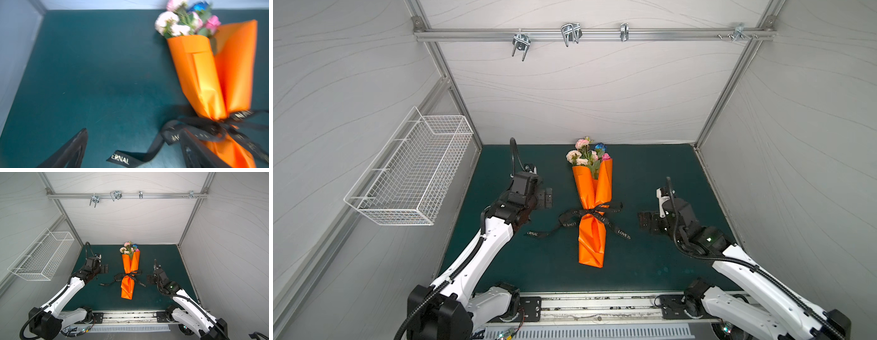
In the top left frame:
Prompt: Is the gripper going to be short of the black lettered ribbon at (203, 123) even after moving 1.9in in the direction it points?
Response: Yes.

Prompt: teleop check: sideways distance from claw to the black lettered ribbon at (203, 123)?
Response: Just about 0.168m to the right.

